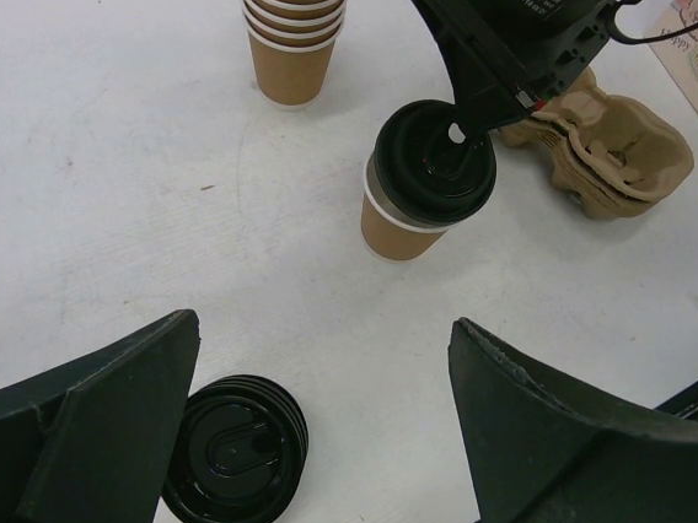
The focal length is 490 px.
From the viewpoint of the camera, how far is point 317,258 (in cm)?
42.3

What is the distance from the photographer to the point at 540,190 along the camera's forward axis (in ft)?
1.60

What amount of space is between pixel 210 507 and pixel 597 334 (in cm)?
35.1

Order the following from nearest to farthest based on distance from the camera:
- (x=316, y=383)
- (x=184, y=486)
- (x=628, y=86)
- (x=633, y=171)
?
(x=184, y=486) < (x=316, y=383) < (x=633, y=171) < (x=628, y=86)

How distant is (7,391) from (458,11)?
232 mm

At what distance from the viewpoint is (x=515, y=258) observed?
452 millimetres

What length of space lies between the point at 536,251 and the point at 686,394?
178 millimetres

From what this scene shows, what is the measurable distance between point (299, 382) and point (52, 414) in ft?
1.03

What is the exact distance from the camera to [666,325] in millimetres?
448

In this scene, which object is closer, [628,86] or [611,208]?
[611,208]

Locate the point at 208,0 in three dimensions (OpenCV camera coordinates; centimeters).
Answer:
(-15.3, -28.4, 52.3)

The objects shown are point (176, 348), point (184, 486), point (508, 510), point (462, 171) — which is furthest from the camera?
point (462, 171)

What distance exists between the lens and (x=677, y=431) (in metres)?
0.07

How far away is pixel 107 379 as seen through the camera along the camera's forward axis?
0.297 ft

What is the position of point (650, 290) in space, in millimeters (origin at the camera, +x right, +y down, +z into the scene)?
(286, 28, 461)

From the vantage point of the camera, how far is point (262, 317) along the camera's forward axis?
0.40 metres

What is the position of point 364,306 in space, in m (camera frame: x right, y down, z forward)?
(0.013, 0.038, 0.412)

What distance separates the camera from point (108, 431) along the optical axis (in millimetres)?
92

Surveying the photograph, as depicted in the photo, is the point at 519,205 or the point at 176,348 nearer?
the point at 176,348

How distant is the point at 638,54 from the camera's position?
0.59m

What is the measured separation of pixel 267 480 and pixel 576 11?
29.8 cm

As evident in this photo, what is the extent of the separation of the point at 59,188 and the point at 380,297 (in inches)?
11.59

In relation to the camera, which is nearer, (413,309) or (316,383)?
(316,383)
